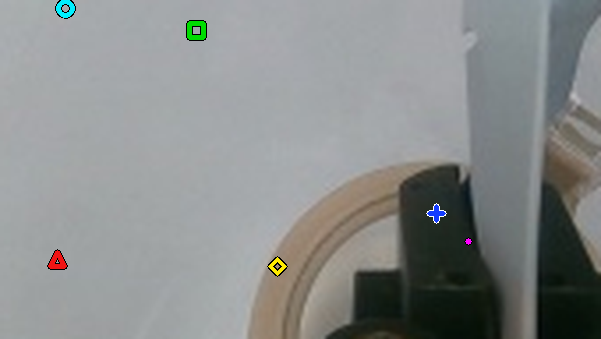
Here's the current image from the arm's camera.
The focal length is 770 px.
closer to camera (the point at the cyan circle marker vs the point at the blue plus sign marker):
point at the blue plus sign marker
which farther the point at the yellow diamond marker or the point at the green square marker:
point at the green square marker
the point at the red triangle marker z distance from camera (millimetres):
250
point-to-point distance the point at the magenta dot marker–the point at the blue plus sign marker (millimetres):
11
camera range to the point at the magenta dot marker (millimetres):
98
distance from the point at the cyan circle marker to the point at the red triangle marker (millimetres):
86
